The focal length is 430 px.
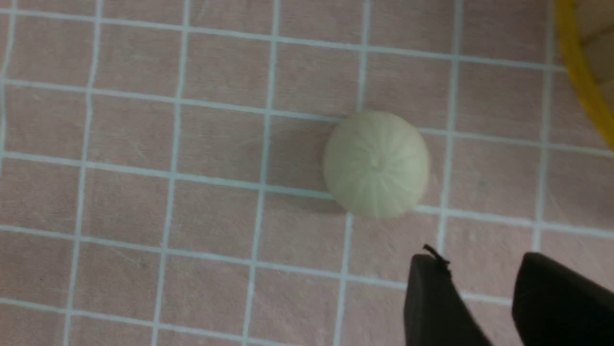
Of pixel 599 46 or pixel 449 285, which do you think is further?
pixel 599 46

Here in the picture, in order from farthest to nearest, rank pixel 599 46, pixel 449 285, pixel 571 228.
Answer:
1. pixel 571 228
2. pixel 599 46
3. pixel 449 285

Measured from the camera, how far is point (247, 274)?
0.230 m

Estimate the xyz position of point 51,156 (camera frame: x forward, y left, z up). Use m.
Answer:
(0.237, 0.140, 0.012)

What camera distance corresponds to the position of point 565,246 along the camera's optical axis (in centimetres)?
22.1

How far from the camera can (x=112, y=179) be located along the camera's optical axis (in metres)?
0.235

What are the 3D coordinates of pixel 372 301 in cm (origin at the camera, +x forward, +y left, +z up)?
(22.5, -3.3, -6.4)

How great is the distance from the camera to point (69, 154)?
0.237 meters

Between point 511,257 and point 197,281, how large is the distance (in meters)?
0.164

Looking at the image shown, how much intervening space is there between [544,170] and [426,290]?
0.161 metres

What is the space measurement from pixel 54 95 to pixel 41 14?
0.046 m

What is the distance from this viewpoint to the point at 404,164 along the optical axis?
0.205 metres

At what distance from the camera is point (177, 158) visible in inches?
9.19

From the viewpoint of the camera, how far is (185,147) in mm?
233

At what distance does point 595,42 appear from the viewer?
19.8cm

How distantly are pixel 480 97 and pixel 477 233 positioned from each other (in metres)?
0.071

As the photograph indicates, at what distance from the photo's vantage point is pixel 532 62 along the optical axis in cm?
22.6

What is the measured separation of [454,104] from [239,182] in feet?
0.396

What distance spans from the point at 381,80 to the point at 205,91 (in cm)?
9.4

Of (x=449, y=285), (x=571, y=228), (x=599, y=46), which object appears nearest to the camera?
(x=449, y=285)

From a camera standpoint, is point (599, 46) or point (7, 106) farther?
point (7, 106)

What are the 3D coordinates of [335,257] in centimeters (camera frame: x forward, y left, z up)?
(22.7, -1.4, -4.2)

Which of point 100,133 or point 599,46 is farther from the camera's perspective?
point 100,133
